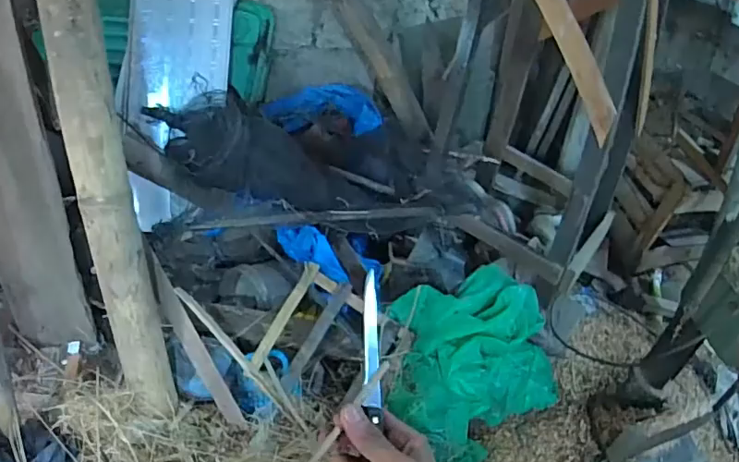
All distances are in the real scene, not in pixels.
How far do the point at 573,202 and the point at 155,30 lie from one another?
2.944 ft

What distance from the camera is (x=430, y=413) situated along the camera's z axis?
0.932 m

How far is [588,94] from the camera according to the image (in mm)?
954

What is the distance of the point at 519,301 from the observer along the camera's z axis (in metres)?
0.960

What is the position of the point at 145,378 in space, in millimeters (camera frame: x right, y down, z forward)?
(-365, 238, 859)

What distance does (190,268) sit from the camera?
1.161 metres

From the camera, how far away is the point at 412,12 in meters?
1.406

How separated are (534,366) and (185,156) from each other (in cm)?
75.6

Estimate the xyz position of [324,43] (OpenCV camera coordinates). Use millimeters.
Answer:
(-89, -477, 1392)

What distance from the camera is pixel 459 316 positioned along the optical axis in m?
0.954

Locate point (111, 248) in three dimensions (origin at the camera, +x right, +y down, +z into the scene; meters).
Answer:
(-0.380, 0.017, 0.790)

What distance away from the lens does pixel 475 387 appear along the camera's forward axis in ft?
3.070

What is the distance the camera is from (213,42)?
3.776 ft

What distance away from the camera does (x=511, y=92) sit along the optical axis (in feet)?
4.691
